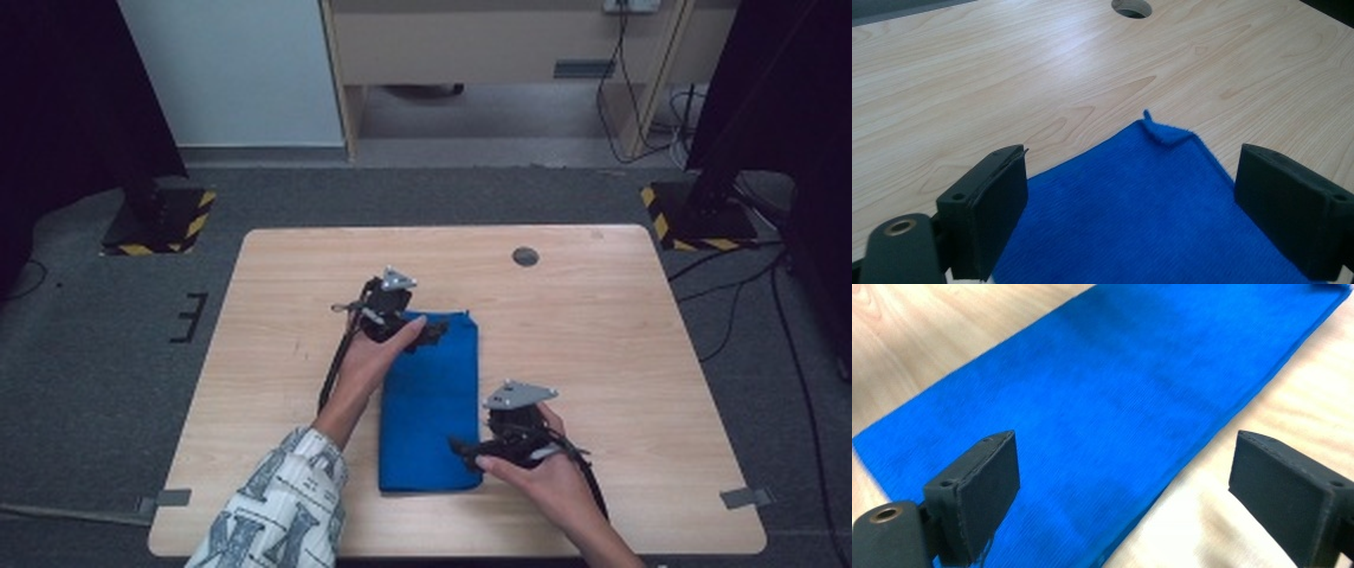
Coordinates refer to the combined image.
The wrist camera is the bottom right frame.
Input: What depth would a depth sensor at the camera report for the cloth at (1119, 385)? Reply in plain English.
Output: The camera sees the cloth at (1119, 385) at a depth of 6.4 inches.
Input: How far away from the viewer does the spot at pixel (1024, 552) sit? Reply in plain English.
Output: The camera is separated from the spot at pixel (1024, 552) by 4.6 inches.
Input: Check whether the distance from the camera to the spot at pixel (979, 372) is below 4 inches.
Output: no
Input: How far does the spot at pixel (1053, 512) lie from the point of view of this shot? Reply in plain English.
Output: Looking through the camera, the spot at pixel (1053, 512) is about 4.9 inches away.
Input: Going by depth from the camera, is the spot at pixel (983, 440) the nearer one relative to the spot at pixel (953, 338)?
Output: yes
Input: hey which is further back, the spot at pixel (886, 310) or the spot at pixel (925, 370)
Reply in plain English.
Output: Of the spot at pixel (886, 310) and the spot at pixel (925, 370), the one sitting further away is the spot at pixel (886, 310).
